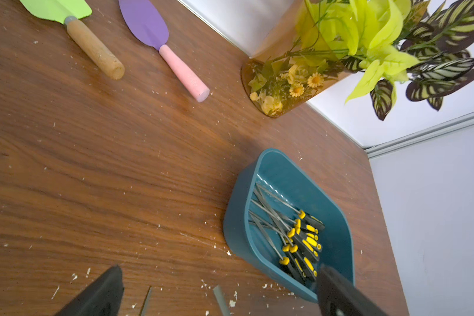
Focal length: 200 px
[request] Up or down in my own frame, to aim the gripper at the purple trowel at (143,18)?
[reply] up
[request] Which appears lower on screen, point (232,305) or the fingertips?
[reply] point (232,305)
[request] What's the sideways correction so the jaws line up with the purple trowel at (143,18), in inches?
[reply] left: 4.8
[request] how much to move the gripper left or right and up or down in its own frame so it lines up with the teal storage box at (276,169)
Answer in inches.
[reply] right: 4.2 / down: 3.5
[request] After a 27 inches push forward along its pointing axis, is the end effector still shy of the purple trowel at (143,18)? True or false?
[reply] false
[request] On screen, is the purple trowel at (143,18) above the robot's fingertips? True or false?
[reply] true
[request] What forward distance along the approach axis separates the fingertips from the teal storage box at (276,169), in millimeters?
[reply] 244
